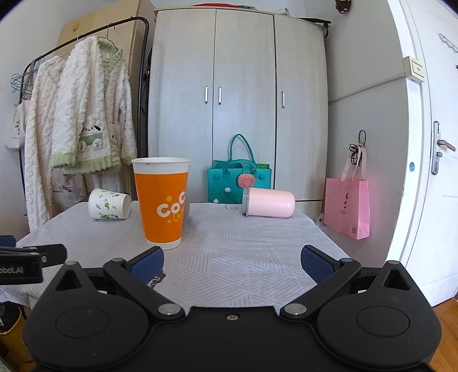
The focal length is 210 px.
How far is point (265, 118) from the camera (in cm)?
110.3
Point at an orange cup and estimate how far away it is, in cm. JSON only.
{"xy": [161, 178], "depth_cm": 27.2}
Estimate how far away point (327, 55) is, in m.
1.06
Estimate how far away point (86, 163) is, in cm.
72.3
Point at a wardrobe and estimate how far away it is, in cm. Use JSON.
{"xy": [229, 71], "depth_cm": 101.0}
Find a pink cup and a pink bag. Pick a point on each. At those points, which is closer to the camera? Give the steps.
Pink cup: pixel (260, 202), depth ≈ 44.9 cm
Pink bag: pixel (347, 211), depth ≈ 88.8 cm
Depths: 44.9 < 88.8
Closer to the camera: pink cup
